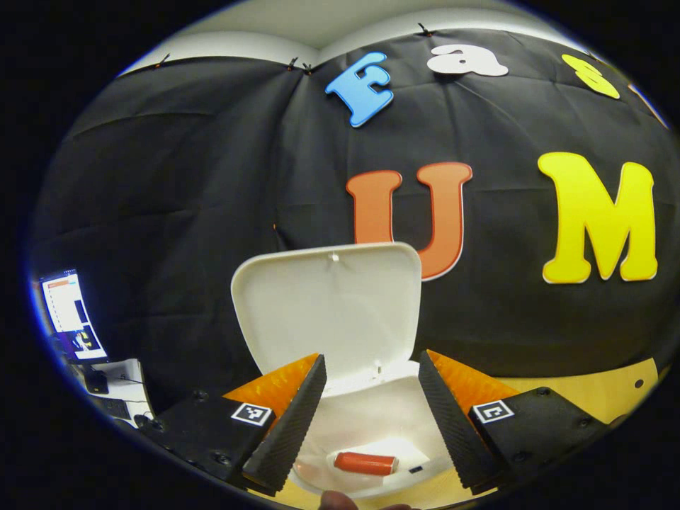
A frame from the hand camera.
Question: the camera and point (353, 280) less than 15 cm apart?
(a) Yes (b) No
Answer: b

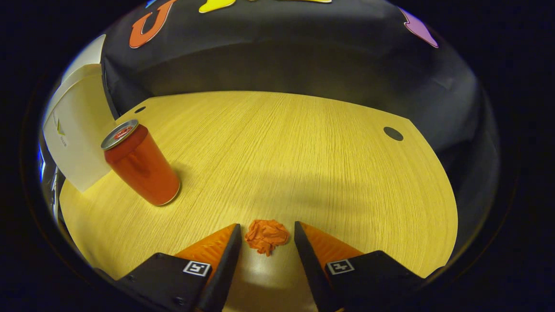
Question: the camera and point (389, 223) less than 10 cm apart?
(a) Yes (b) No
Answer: b

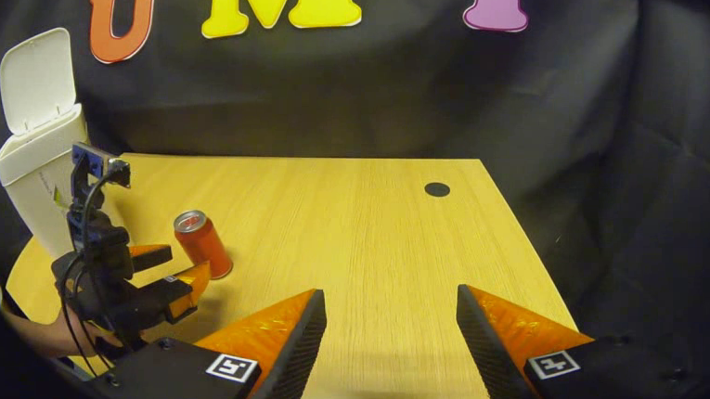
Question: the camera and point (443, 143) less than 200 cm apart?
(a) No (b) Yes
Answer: b

